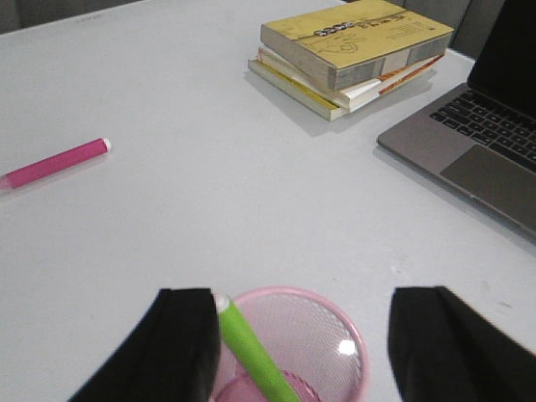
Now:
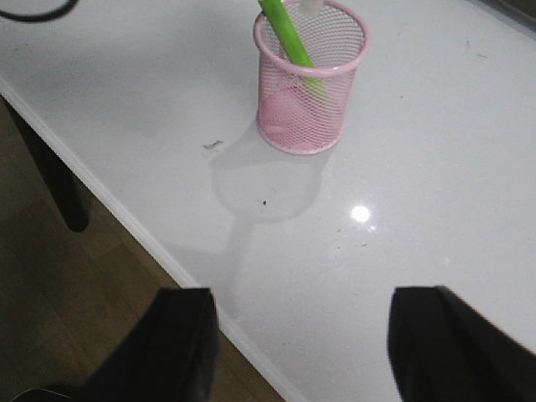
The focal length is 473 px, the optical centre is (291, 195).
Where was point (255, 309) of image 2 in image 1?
out of view
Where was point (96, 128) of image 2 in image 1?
out of view
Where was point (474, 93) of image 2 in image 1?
hidden
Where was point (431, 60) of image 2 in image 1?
hidden
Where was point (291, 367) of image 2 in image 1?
out of view
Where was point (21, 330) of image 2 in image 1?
out of view
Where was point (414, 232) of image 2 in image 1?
out of view
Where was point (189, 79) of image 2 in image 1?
hidden
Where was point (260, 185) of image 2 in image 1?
out of view
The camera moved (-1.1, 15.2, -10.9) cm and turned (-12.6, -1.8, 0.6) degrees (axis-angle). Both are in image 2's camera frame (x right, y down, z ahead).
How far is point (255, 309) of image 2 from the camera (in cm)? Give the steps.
In image 1: out of view, so can't triangulate
Depth: about 34.4 cm
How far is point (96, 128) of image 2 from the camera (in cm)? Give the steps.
In image 1: out of view, so can't triangulate
Depth: about 42.4 cm
